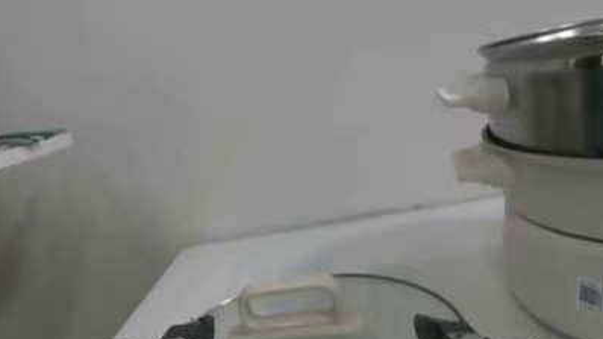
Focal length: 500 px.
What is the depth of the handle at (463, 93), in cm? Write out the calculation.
True size ≈ 5.0 cm
Opposite edges: (438, 93), (508, 93)
Apparent size = 508 − 438 = 70 px
Depth = focal length × true size ÷ apparent size = 500 × 5.0 ÷ 70 = 35.7 cm
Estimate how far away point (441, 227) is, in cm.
64.3
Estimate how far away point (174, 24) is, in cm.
68.8
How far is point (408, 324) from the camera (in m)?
0.44
